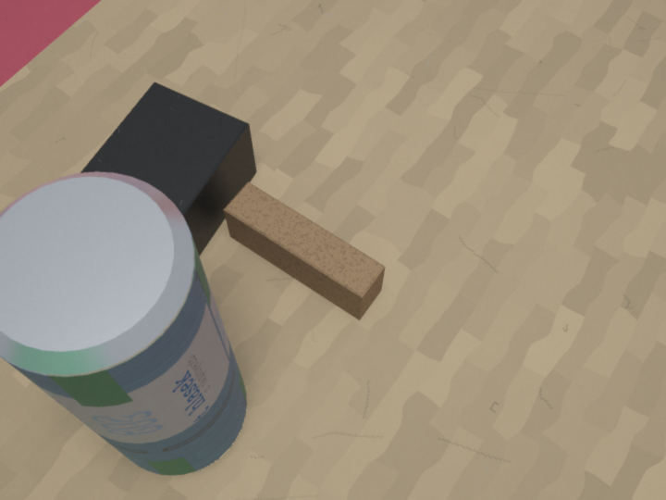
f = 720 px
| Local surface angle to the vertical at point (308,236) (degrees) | 90° |
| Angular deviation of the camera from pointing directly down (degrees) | 27° |
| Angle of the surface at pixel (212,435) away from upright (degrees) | 0° |
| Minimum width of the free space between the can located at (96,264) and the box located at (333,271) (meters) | 0.045 meters |
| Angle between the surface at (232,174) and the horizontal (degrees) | 90° |
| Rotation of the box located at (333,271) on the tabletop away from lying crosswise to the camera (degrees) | 35° |
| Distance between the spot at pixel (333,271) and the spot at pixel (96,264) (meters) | 0.132 meters |
